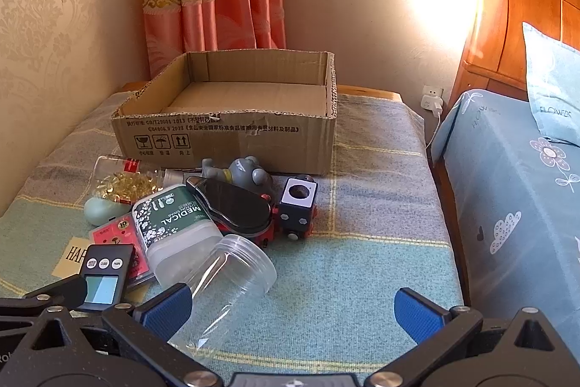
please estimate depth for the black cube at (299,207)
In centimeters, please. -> Maybe 25.4cm.
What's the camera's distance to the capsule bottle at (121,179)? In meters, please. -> The camera is 0.270m from the capsule bottle at (121,179).
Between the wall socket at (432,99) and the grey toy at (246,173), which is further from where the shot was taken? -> The wall socket is deeper.
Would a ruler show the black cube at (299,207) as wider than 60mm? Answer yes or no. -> no
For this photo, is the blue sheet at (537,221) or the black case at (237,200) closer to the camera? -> It's the black case.
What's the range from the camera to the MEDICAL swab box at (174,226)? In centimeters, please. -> Roughly 24.2cm from the viewpoint.
